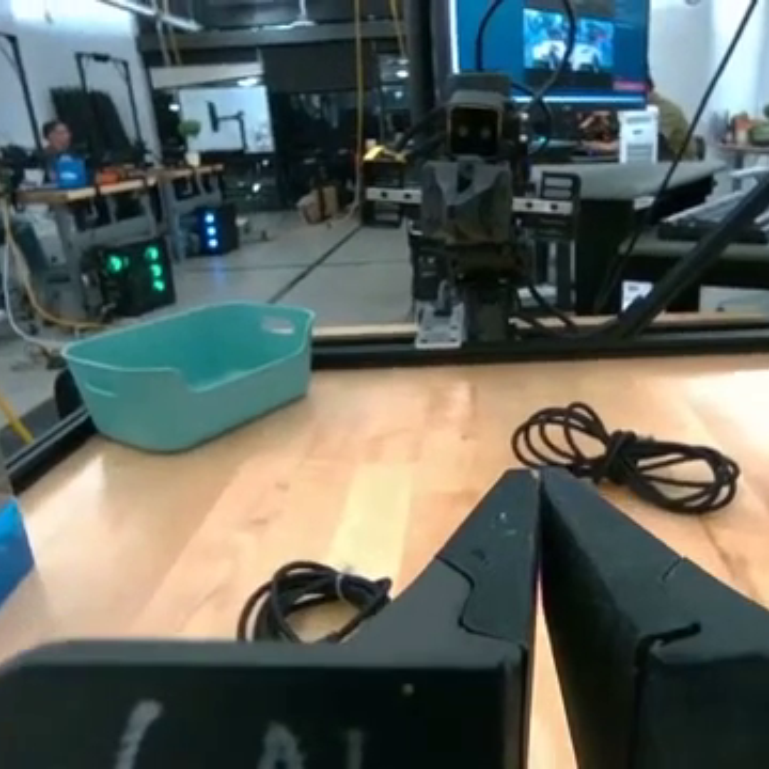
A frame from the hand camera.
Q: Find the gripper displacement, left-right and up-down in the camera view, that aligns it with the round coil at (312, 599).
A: Relative to where the gripper currently aims, the round coil at (312, 599) lies 0.094 metres to the left and 0.177 metres down.
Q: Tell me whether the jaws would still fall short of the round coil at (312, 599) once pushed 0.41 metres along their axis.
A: No
